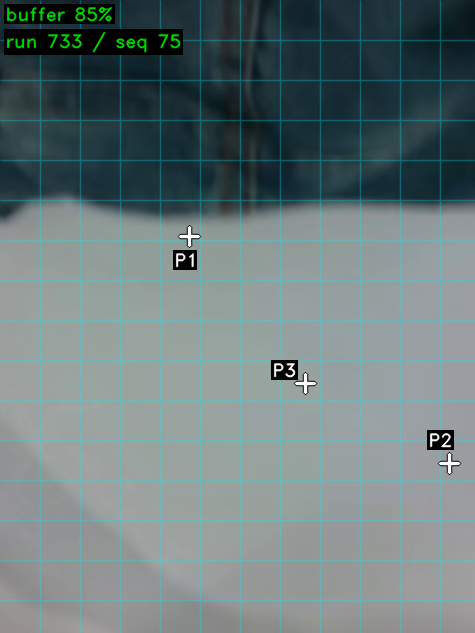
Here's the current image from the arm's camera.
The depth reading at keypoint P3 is 34.6 centimeters.
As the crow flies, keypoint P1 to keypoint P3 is 6.4 centimeters.
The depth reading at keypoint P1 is 33.0 centimeters.
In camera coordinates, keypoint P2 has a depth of 33.9 centimeters.
